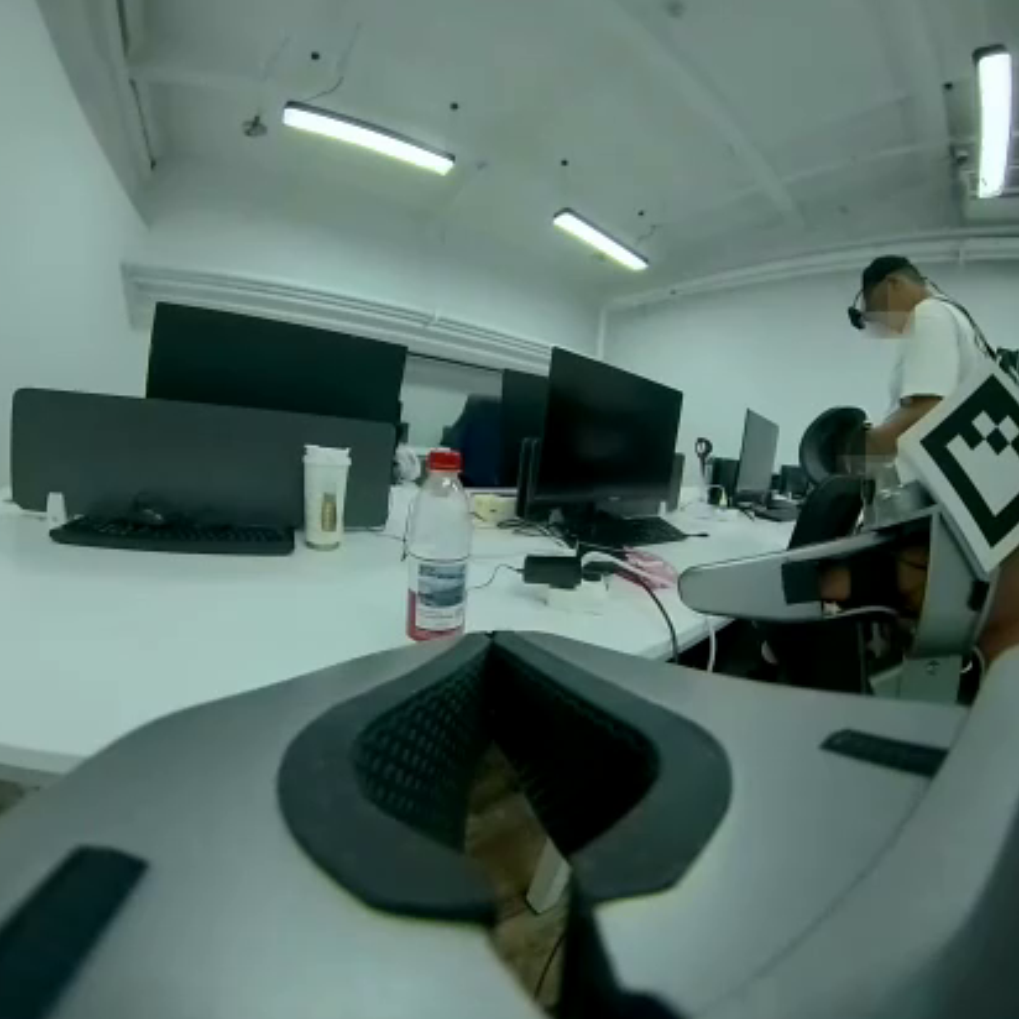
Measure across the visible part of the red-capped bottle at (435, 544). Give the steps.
Actual size ≈ 6.1 cm
Opposite edges: (406, 544), (471, 544)
Size in the image = 471 − 406 = 65 px
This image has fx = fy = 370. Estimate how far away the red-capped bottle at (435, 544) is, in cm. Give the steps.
Distance = focal length × actual size / size in the image = 370 × 6.1 / 65 = 34.7 cm
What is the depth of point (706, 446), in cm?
324.2
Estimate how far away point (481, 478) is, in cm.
158.7
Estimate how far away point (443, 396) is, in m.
3.63
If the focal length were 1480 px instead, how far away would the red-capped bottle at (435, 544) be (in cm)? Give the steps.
Distance = focal length × actual size / size in the image = 1480 × 6.1 / 65 = 138.9 cm
